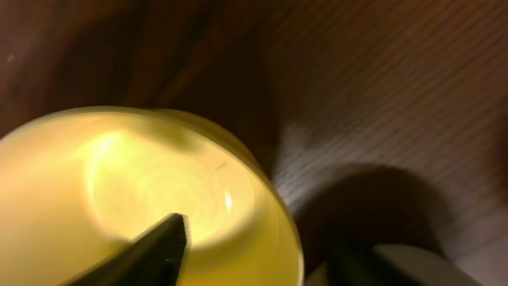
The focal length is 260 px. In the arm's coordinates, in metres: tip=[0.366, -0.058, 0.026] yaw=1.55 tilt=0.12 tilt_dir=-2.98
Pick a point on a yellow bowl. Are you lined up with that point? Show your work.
Yellow bowl: pixel (108, 167)
Going straight down, the gripper lands at: (253, 191)
Offset right in the picture ~ -0.069 m
Offset up in the picture ~ 0.013 m
Picture right, in the arm's axes = (cos(yaw), sin(yaw)) = (cos(1.55), sin(1.55)) = (0.021, 1.000)
Picture up, in the arm's axes = (-sin(yaw), cos(yaw)) = (-1.000, 0.021)
Move = offset right * picture right + offset up * picture up = -0.069 * (0.021, 1.000) + 0.013 * (-1.000, 0.021) = (-0.014, -0.069) m
New position = tip + move = (0.366, -0.058) + (-0.014, -0.069) = (0.352, -0.127) m
Length of the move = sqrt((-0.014)**2 + (-0.069)**2) = 0.070 m
Lined up (within 0.02 m)? 0.070 >= 0.02, so no
